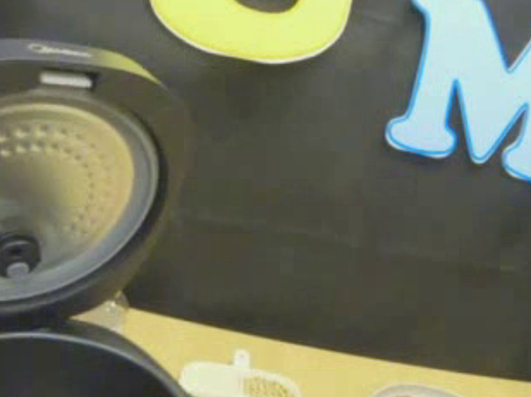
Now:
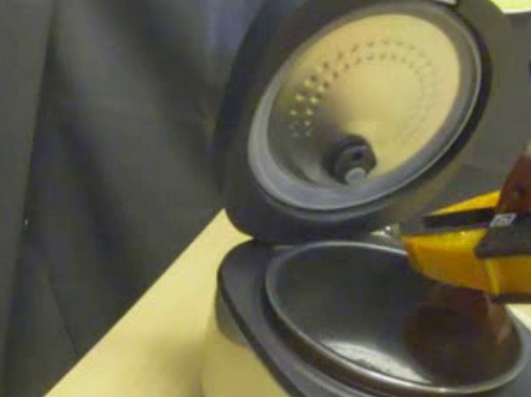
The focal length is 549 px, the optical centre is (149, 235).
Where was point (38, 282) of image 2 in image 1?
out of view
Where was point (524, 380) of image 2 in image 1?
out of view
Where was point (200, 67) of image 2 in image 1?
out of view
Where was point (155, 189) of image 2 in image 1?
out of view
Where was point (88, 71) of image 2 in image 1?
out of view
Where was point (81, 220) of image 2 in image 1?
out of view
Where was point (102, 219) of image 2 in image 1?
out of view
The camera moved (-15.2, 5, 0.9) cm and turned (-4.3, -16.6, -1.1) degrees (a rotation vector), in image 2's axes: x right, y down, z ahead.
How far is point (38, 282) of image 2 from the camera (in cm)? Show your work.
Same point in image 1: out of view, so can't triangulate
Depth by eye ≈ 108.7 cm
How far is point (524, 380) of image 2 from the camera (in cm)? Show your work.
Same point in image 1: out of view, so can't triangulate
Depth by eye ≈ 29.9 cm
